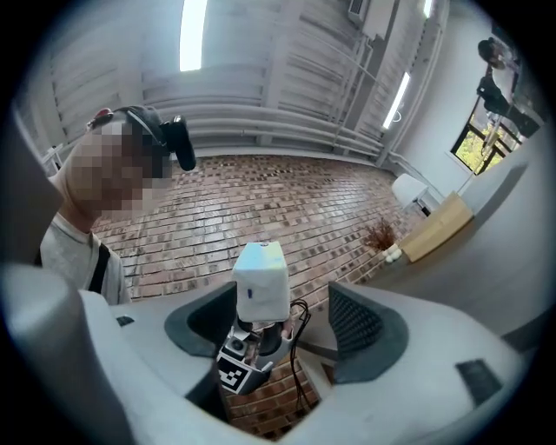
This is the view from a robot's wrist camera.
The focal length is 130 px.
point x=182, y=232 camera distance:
0.63 m
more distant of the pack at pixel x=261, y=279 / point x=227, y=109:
point x=227, y=109
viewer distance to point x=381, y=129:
2.27 m
